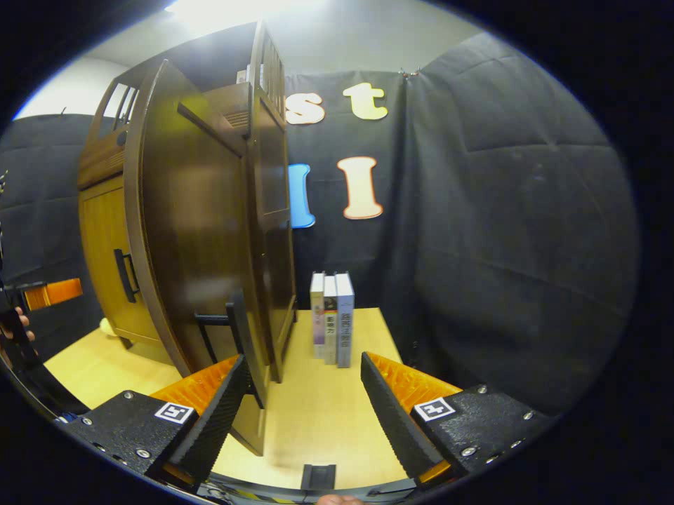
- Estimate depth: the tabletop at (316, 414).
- The camera's distance to the tabletop at (316, 414) comes out to 37.6cm.
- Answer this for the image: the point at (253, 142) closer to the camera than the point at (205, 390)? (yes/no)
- No
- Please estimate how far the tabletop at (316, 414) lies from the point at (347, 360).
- Going straight from the tabletop at (316, 414) to the point at (347, 360) covers 19.1cm.
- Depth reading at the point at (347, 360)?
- From where the picture was taken, the point at (347, 360) is about 53.7cm away.
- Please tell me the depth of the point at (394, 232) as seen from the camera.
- Relative to the camera, the point at (394, 232) sits at a depth of 100.1cm.
